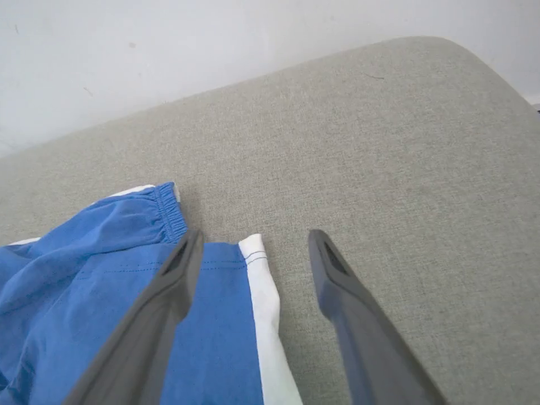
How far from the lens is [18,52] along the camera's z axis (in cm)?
43.1

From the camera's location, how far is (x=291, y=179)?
0.242 metres

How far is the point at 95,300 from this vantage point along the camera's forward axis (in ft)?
0.605

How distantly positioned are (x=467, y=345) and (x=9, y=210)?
0.455 m

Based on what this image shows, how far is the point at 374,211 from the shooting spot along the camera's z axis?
0.210 meters

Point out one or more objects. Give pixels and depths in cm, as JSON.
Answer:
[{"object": "gathered elastic hem", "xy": [169, 211], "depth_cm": 23.1}]

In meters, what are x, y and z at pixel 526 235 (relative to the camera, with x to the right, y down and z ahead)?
(0.169, 0.022, 0.182)

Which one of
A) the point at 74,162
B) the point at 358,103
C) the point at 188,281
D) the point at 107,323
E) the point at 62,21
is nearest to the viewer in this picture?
the point at 188,281

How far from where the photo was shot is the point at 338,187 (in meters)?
0.228

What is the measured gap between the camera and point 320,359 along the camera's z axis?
0.161 m

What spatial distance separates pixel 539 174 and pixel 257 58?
1.353ft

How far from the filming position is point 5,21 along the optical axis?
0.396 metres

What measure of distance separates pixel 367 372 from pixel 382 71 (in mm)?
335

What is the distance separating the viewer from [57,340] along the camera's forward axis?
0.169m

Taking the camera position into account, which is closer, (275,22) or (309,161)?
(309,161)

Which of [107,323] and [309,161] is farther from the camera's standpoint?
[309,161]

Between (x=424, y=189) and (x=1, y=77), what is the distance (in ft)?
2.189

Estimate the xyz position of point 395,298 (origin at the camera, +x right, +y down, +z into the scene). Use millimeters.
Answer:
(79, 61, 172)
